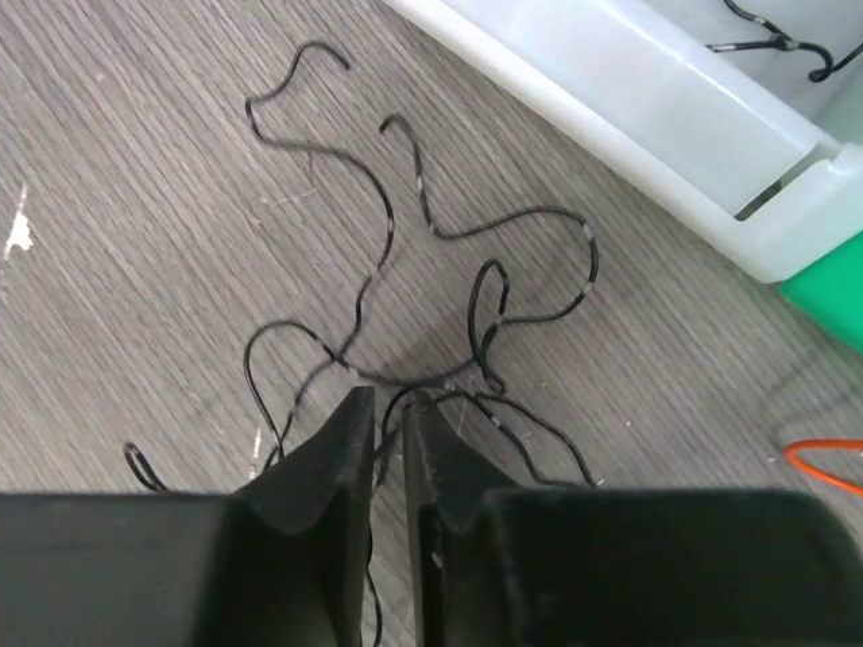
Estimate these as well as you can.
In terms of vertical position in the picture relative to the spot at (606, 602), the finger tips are further up.
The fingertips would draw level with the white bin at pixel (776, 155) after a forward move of 11 millimeters.
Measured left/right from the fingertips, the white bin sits 73 millimeters to the right.
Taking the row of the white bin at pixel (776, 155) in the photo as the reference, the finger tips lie below it.
